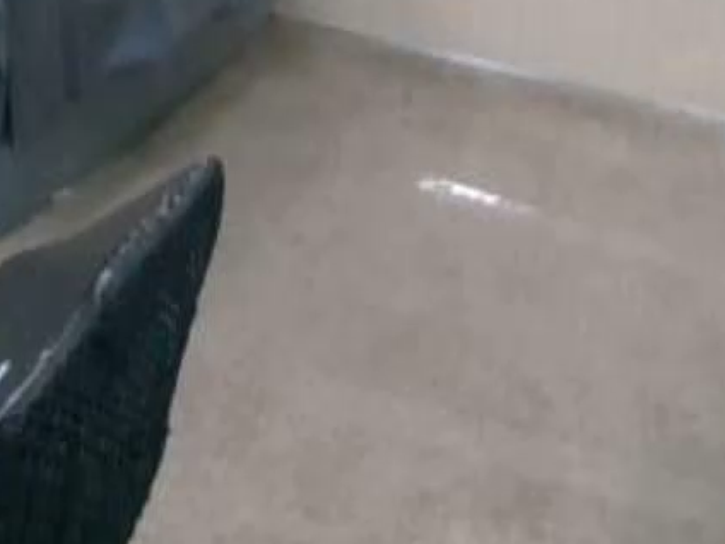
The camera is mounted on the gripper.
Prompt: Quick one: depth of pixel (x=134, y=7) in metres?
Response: 1.03m

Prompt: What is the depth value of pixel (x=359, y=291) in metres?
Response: 0.95m

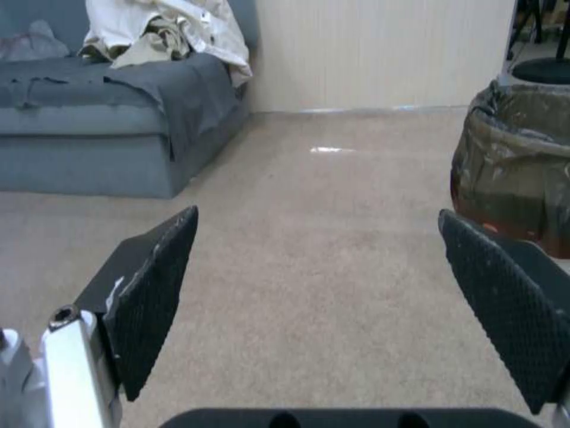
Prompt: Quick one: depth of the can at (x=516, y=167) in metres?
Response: 0.42m

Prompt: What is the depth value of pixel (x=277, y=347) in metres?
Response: 0.47m

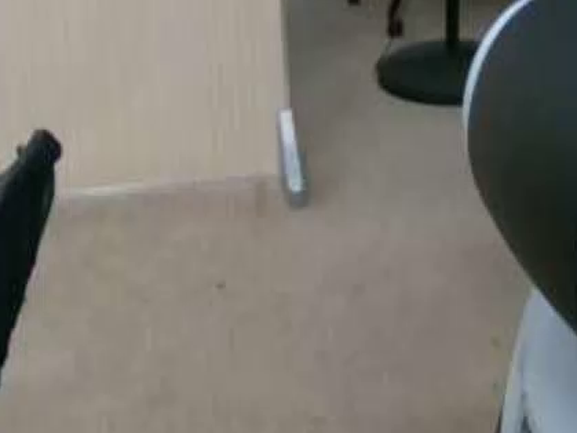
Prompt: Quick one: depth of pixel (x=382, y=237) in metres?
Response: 1.14m

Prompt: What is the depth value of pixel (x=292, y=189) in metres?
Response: 1.24m

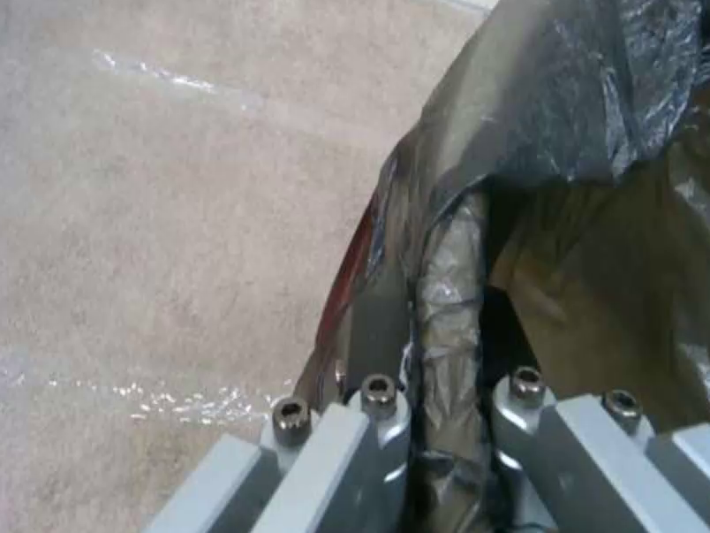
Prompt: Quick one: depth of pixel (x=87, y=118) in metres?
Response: 0.59m

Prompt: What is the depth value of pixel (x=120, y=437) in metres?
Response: 0.41m

